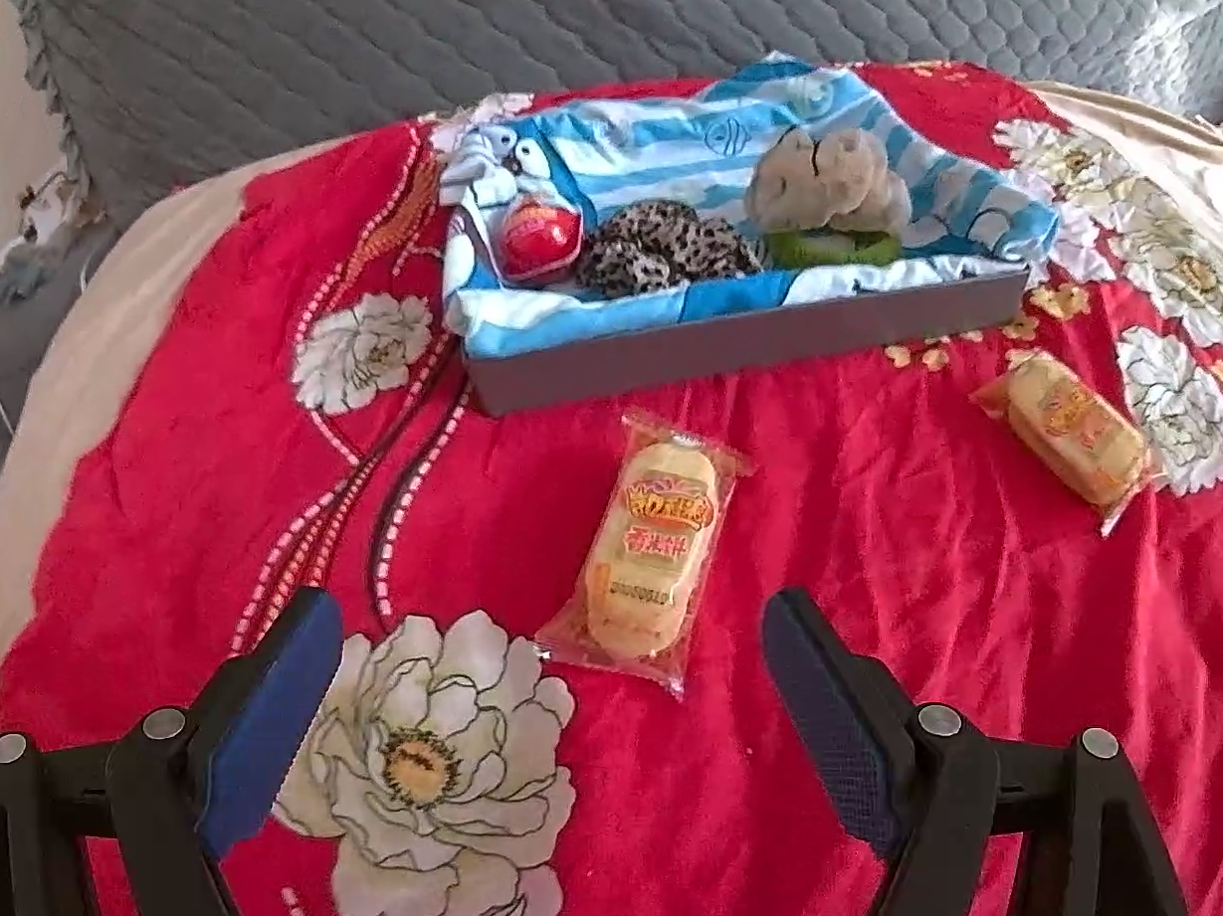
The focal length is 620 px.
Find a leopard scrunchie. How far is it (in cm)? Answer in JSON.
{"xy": [666, 248], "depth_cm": 31.5}
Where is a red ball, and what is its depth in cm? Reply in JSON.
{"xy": [538, 233], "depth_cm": 31.8}
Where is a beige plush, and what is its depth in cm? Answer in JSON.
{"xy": [825, 183], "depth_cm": 27.3}
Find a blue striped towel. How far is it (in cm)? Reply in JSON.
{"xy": [666, 144], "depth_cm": 40.3}
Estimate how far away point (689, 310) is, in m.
0.257
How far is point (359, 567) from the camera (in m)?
0.246
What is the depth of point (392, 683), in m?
0.214
